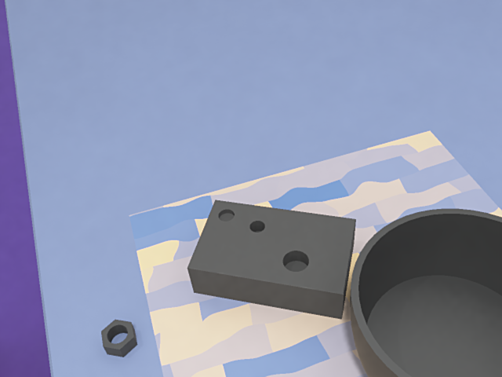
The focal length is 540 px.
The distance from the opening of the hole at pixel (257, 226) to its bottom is 1.1 cm.
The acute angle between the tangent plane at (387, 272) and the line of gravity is 12 deg.
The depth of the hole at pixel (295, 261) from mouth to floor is 1.1 cm.
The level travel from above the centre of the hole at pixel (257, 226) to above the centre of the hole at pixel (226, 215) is 2.4 cm.
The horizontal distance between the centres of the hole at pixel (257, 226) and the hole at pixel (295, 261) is 3.9 cm.
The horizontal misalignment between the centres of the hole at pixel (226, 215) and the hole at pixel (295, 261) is 6.2 cm.
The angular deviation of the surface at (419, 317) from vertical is 90 deg.
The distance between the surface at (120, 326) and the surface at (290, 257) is 11.7 cm.
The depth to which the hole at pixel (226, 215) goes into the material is 0.4 cm.
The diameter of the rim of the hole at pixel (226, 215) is 1.1 cm.
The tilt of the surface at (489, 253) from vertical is 7 deg.
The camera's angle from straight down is 45 deg.
